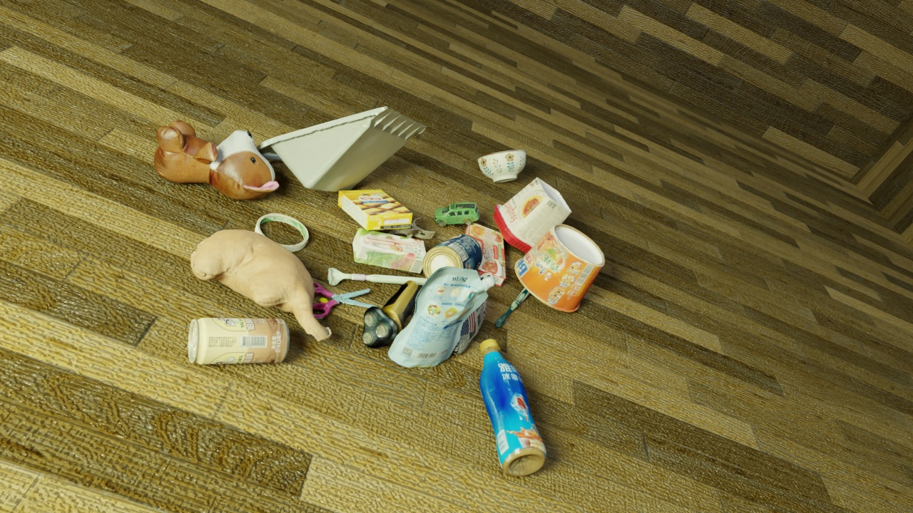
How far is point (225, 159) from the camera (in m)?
1.019
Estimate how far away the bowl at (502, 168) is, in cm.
153.9
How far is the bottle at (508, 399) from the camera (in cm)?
95.2
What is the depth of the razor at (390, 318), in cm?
101.7
